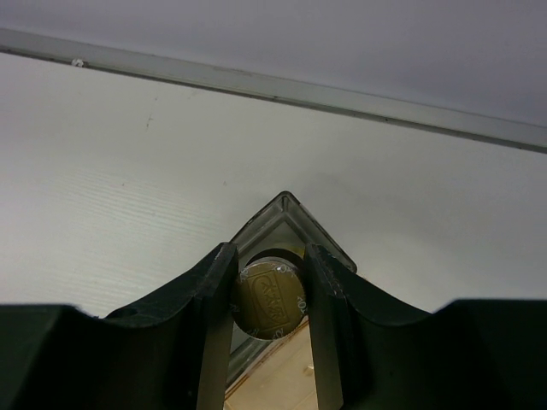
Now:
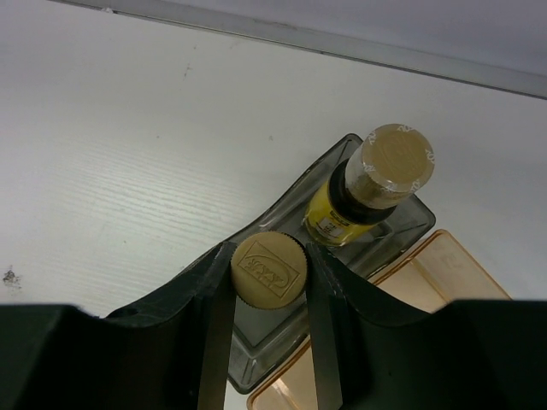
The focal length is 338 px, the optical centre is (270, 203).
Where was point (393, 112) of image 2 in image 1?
[337, 156]
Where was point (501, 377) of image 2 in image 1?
on the gripper
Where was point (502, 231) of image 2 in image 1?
[434, 266]
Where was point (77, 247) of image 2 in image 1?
[52, 288]
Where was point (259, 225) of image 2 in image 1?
hidden
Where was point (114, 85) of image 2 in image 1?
[84, 136]
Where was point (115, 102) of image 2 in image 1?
[84, 152]
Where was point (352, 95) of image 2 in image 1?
[300, 141]
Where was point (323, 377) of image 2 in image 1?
on the gripper
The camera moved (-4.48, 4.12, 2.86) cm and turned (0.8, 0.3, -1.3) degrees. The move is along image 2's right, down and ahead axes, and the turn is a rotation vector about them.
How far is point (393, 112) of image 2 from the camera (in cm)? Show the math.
In image 1: (337, 156)
Lens distortion: small
Corrected for the turn = (337, 156) rotated by (-0.8, -0.3, 1.3) degrees = (336, 162)
Disparity in x = 336 - 393 = -57 px
Pixels from centre = 336 - 270 = 66 px
Depth = (focal length * move right - pixels from centre * move ahead) / disparity = (338 * (-4.48) - 66 * 2.86) / (-57) = (-1514.24 - 188.76) / (-57) = -1703 / (-57) = 29.9 cm
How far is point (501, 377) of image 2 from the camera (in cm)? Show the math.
In image 1: it moves with the camera, so can't triangulate
Estimated depth ≈ 2.9 cm
